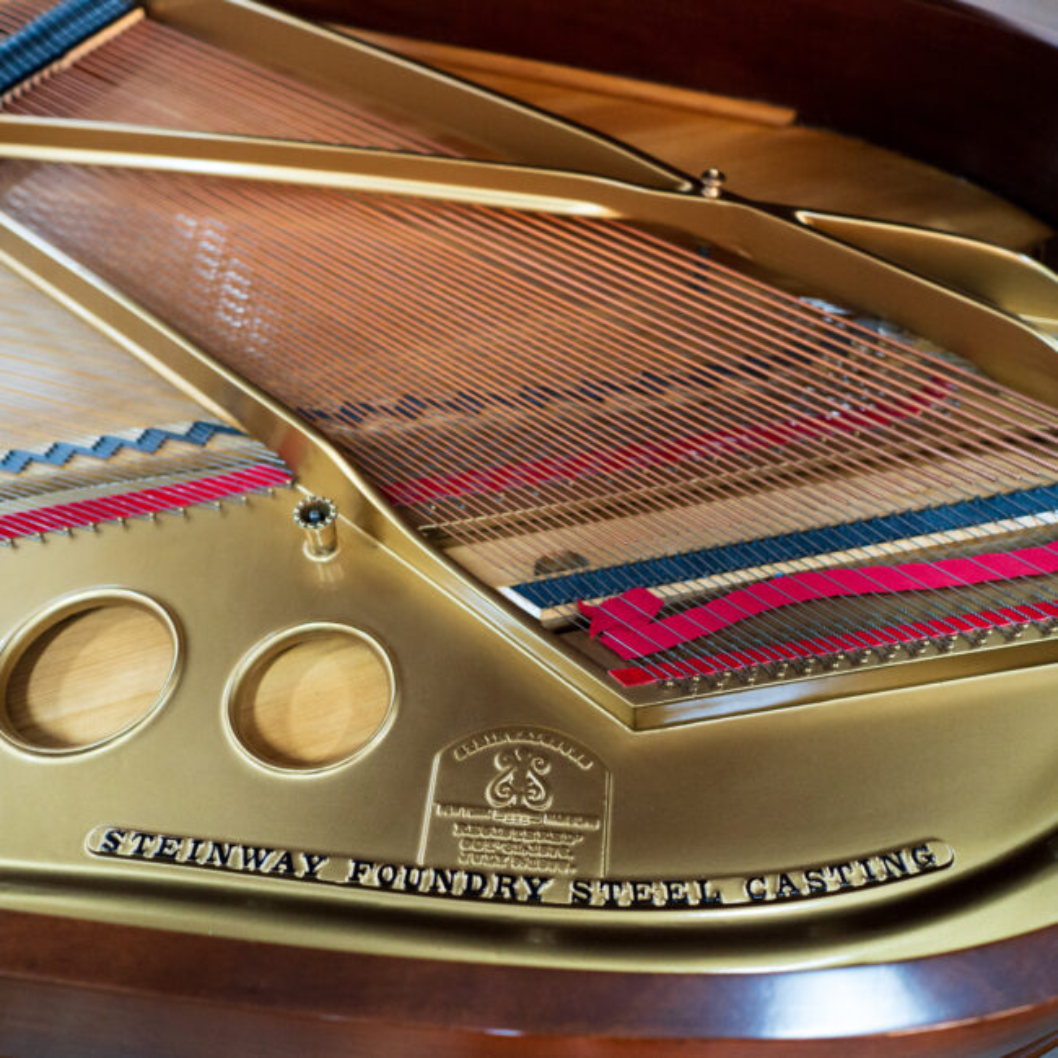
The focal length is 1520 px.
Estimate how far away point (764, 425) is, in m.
0.815
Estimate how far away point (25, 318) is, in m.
0.903
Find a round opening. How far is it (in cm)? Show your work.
Position in the image: (311, 697)
Edges: (233, 730), (388, 664)
Size in the image = √((388 − 233)² + (730 − 664)²) = 168 px
Actual size ≈ 8.3 cm
Depth = focal length × actual size ÷ size in the image = 1520 × 8.3 ÷ 168 = 75.1 cm
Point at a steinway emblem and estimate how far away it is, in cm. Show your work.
Position in the image: (518, 804)
Edges: (428, 801), (607, 808)
Size in the image = √((607 − 428)² + (808 − 801)²) = 179 px
Actual size ≈ 8.2 cm
Depth = focal length × actual size ÷ size in the image = 1520 × 8.2 ÷ 179 = 69.6 cm
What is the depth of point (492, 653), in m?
0.751
